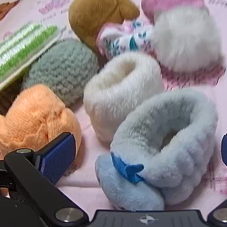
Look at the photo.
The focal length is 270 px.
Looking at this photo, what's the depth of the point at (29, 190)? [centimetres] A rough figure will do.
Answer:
7 cm
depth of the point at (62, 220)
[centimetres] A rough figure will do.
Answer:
6 cm
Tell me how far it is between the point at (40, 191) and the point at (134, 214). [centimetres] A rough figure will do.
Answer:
3 cm
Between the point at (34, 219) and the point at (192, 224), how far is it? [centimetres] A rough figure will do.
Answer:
4 cm
